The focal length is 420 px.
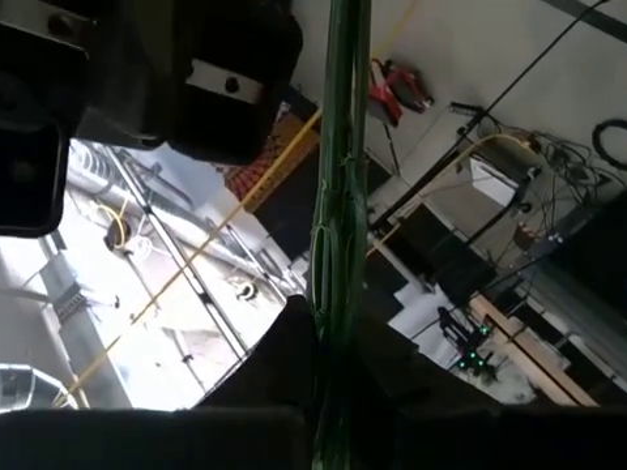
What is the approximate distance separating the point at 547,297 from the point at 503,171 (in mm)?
818

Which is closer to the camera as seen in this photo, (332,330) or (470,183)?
(332,330)

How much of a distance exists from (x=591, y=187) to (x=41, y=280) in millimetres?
3812

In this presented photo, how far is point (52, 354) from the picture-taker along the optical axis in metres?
2.96

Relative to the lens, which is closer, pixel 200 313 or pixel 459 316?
pixel 459 316

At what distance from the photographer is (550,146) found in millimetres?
2356

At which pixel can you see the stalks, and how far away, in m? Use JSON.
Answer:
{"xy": [338, 196], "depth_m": 0.087}

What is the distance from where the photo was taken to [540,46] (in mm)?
1881

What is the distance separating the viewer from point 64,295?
3.17 meters

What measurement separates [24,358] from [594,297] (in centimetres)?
333.8

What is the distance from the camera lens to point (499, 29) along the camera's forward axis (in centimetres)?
200.3

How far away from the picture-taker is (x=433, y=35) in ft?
8.15

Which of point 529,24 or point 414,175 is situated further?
point 414,175

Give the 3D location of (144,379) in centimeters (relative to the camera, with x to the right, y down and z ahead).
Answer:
(-134.8, 114.9, 327.2)

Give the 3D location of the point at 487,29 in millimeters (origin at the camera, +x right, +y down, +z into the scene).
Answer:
(834, -987, 2068)

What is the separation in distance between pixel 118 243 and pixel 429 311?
2715mm

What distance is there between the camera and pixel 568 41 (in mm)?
1737

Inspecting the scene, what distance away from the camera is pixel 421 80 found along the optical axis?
3.03m
